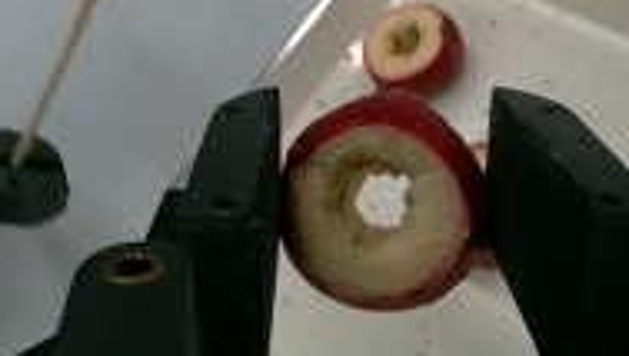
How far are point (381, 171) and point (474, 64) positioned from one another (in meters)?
0.141

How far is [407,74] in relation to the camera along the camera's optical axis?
0.203 metres

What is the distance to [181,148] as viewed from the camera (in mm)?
266

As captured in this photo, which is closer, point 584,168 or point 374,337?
point 584,168

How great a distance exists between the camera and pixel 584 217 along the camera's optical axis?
0.232ft

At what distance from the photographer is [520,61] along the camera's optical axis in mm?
207

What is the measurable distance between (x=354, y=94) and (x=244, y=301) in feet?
0.543

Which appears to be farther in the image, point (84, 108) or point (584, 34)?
point (84, 108)

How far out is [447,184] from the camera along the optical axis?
0.267 feet

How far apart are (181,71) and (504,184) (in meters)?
0.211

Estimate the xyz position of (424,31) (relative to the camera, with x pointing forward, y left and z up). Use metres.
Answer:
(0.206, -0.032, 0.042)

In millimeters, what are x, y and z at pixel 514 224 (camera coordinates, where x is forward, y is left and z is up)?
(88, -24, -5)

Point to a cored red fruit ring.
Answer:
(384, 207)

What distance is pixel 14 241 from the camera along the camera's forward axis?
291 millimetres

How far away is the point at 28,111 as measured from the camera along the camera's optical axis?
12.68 inches

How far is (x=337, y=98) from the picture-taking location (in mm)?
236

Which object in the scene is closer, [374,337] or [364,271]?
[364,271]

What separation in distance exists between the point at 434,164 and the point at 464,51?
0.477 feet
